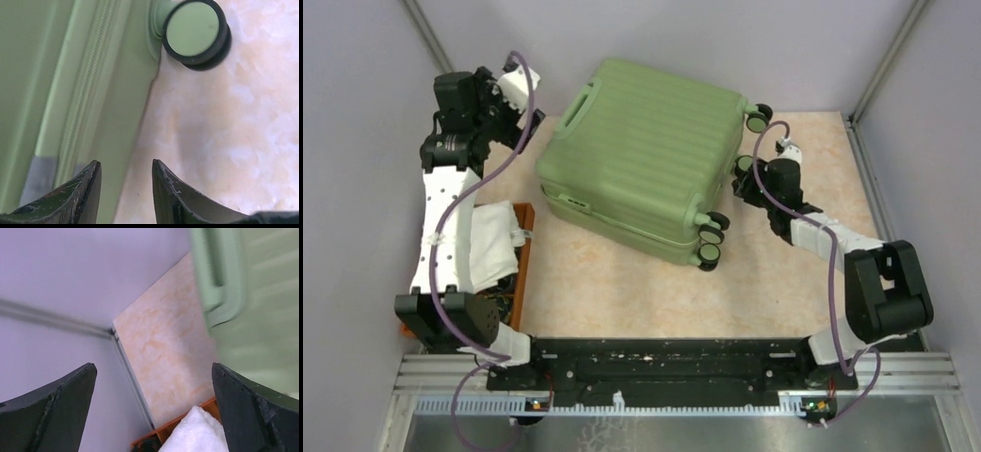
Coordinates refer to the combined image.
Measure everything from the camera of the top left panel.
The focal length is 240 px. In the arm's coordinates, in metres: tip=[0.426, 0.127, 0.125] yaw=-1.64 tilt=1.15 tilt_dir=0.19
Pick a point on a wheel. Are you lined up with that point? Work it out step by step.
Wheel: pixel (196, 29)
Spot straight below the gripper: (179, 170)
Offset right in the picture: about 0.036 m
Offset up in the picture: about 0.121 m
Picture right, in the arm's axes = (cos(yaw), sin(yaw)) = (cos(-1.64), sin(-1.64)) = (-0.069, -0.998)
Picture up, in the arm's axes = (-sin(yaw), cos(yaw)) = (0.998, -0.069)
Move = offset right * picture right + offset up * picture up = 0.036 * (-0.069, -0.998) + 0.121 * (0.998, -0.069) = (0.118, -0.044) m
New position = tip + move = (0.426, 0.127) + (0.118, -0.044) = (0.544, 0.083) m
Distance to move = sqrt(0.118^2 + (-0.044)^2) = 0.126 m
Lined up (within 0.02 m)? 0.126 >= 0.02, so no
